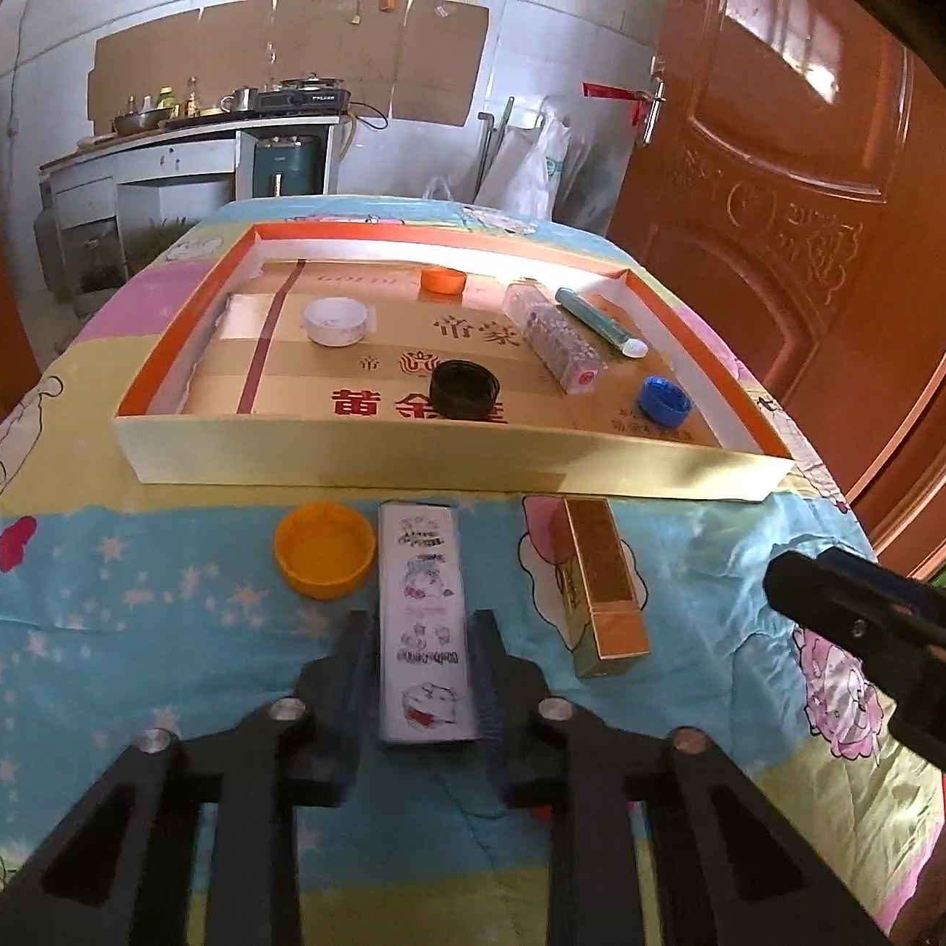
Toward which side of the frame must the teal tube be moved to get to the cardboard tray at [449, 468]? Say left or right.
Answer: left
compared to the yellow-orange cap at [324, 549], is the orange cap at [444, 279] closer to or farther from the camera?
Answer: farther
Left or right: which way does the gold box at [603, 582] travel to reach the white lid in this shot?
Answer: left
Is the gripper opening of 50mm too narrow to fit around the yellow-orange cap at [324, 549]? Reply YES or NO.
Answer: NO
